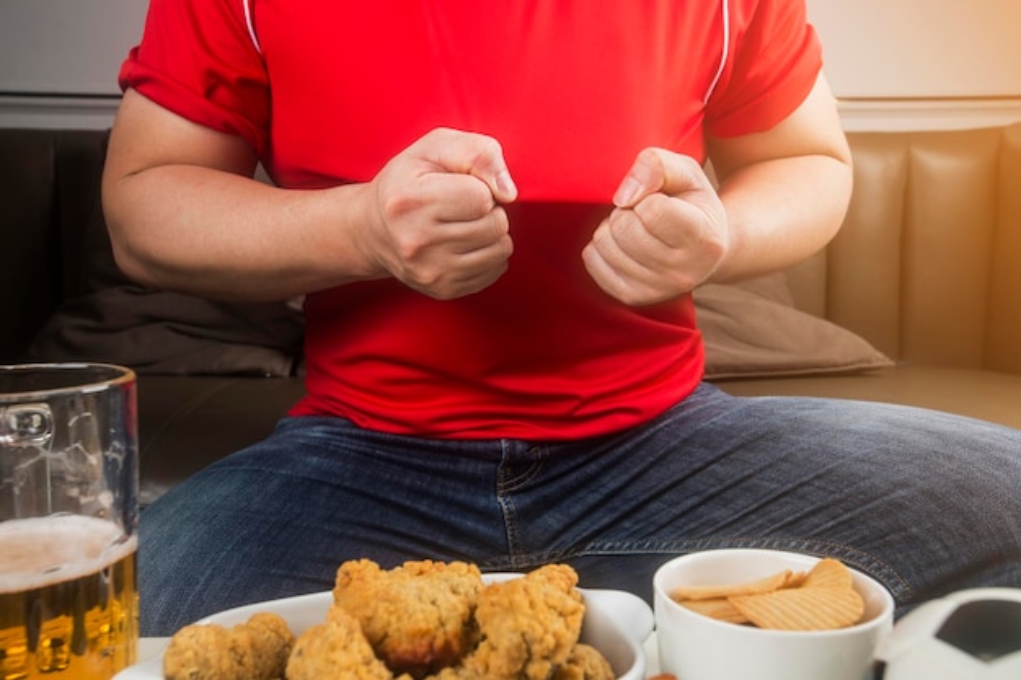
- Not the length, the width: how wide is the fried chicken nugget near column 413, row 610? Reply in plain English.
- About 0.07 m.
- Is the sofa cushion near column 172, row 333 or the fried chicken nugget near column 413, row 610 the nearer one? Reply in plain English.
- Should be the fried chicken nugget.
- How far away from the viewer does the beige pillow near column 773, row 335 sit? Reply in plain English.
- Looks like 1.94 m.
